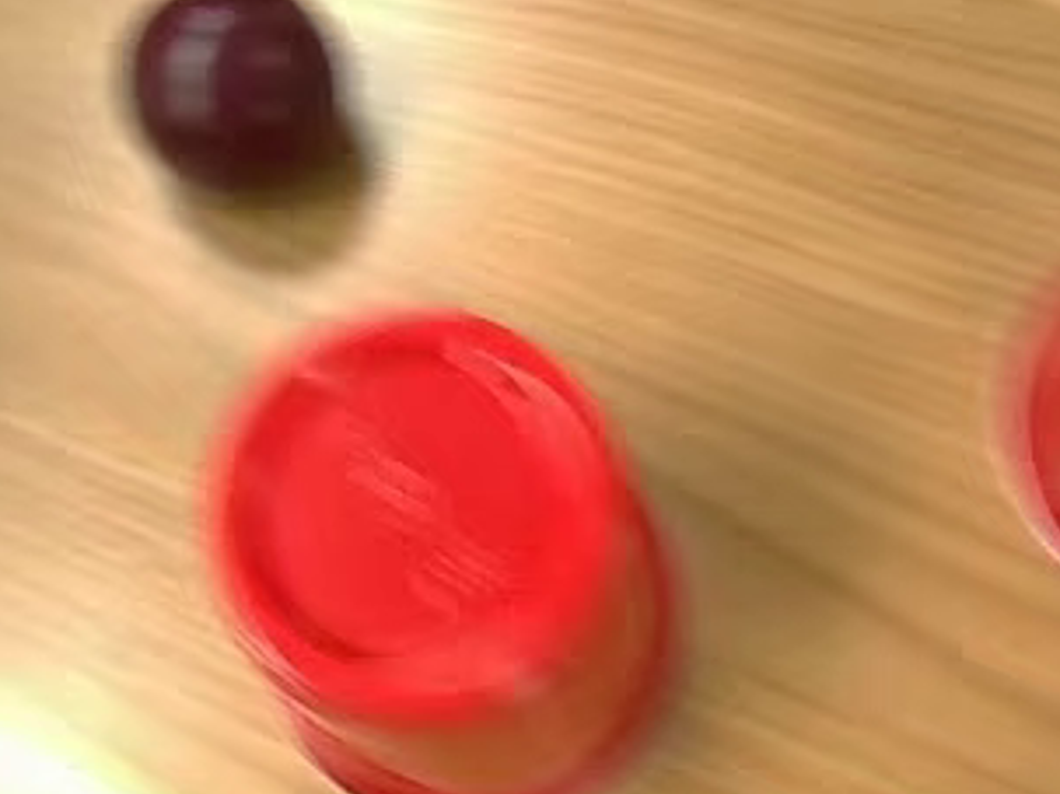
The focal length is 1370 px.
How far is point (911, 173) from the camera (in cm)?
33.5
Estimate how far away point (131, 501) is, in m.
0.322
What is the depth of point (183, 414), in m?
0.328
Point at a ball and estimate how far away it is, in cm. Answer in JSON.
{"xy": [239, 75], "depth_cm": 30.7}
